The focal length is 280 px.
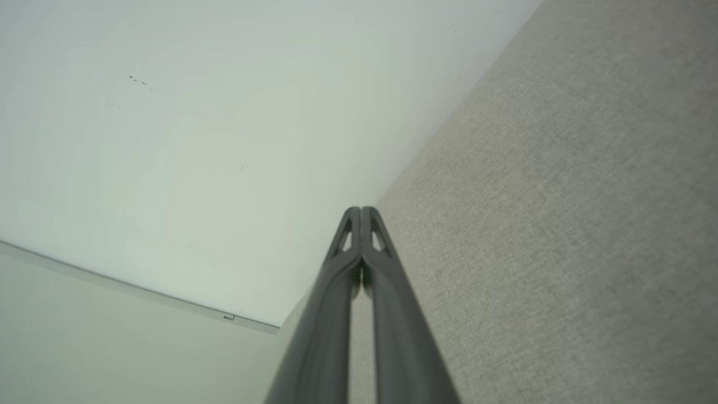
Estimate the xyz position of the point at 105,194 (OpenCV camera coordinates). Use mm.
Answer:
(-614, -17, 654)

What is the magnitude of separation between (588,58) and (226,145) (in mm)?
583

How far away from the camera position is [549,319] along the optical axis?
154 mm

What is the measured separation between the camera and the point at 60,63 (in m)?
0.464

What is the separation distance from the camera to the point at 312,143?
57.4 cm

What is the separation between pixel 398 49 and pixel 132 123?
53.5cm

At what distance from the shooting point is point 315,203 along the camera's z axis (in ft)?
2.242

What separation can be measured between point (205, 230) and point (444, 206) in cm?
66.2

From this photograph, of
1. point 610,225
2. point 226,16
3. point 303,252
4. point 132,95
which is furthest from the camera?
point 303,252

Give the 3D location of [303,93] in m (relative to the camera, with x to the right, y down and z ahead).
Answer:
(-0.101, -0.200, 0.510)

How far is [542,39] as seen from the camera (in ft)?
0.877

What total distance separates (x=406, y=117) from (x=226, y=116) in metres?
0.354

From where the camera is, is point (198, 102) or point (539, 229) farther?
point (198, 102)

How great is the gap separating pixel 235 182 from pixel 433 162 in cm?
47.0

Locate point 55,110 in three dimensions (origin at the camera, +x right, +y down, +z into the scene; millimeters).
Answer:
(-605, -181, 521)

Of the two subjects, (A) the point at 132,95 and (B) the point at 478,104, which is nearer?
(B) the point at 478,104

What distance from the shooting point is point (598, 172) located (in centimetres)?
16.3

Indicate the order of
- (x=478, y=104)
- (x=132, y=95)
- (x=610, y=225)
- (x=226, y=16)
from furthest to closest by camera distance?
(x=132, y=95), (x=226, y=16), (x=478, y=104), (x=610, y=225)

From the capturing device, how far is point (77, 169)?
2.001ft

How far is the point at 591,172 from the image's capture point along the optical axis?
0.550 ft

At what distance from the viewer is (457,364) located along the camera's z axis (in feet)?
0.631

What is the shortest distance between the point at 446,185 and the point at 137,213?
2.487 ft

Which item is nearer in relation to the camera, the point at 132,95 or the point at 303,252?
the point at 132,95
